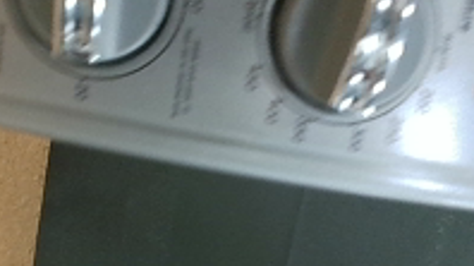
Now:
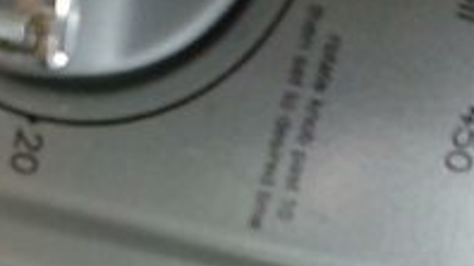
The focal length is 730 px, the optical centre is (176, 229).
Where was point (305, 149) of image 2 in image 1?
[191, 84]
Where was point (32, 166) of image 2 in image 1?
[83, 97]
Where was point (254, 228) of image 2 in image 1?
[174, 117]
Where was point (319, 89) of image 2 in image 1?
[194, 60]
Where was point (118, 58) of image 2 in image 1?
[115, 52]
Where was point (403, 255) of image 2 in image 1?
[233, 124]
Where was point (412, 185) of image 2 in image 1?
[233, 96]
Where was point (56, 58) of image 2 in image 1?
[92, 57]
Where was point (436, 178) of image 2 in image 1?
[242, 93]
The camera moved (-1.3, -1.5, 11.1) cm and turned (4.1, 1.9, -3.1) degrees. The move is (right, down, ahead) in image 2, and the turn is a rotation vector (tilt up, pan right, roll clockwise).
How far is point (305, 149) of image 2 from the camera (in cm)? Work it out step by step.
Match in image 1: (191, 84)
Lens distortion: small
Without the rotation = (191, 84) rotated by (-4.1, -1.9, 3.1) degrees = (173, 138)
Shift in x = 173 - 305 = -132 px
Pixels from centre = 173 - 176 = -3 px
Depth = (focal length * move right - pixels from centre * move ahead) / shift = (730 * (-1.3) - (-3) * 11.1) / (-132) = (-949 - (-33.3)) / (-132) = -915.7 / (-132) = 6.9 cm
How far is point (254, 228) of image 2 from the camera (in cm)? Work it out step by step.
Match in image 1: (174, 117)
Lens distortion: small
Without the rotation = (174, 117) rotated by (-4.1, -1.9, 3.1) degrees = (155, 169)
Shift in x = 155 - 254 = -99 px
Pixels from centre = 155 - 176 = -21 px
Depth = (focal length * move right - pixels from centre * move ahead) / shift = (730 * (-1.3) - (-21) * 11.1) / (-99) = (-949 - (-233.1)) / (-99) = -715.9 / (-99) = 7.2 cm
